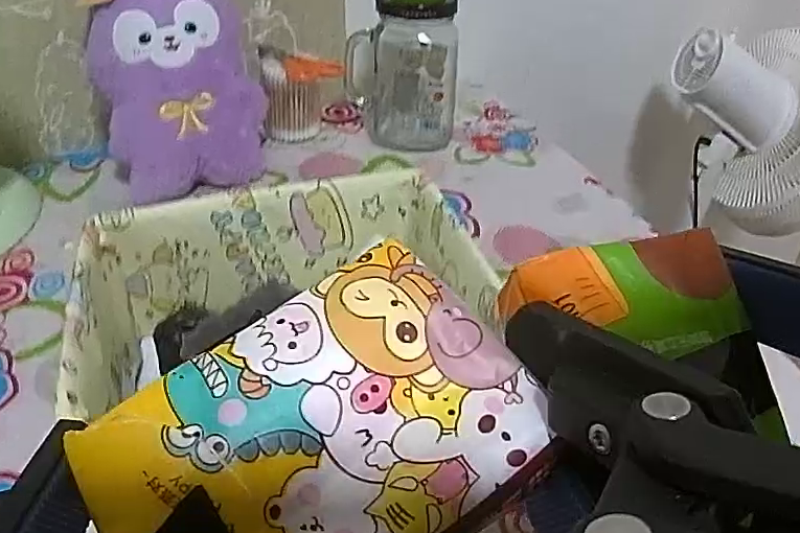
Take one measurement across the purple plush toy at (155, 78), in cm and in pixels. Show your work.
Actual span ≈ 12.9 cm
Edges: (100, 93), (245, 56)
Span in pixels = √((245 - 100)² + (93 - 56)²) = 150 px
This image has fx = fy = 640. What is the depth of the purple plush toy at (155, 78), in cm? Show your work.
Distance from the camera = focal length × actual span / span in pixels = 640 × 12.9 / 150 = 55.0 cm
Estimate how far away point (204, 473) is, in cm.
9.3
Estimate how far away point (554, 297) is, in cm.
11.7
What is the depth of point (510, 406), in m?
0.101
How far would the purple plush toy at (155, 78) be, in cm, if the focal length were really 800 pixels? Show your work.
Distance from the camera = focal length × actual span / span in pixels = 800 × 12.9 / 150 = 68.8 cm
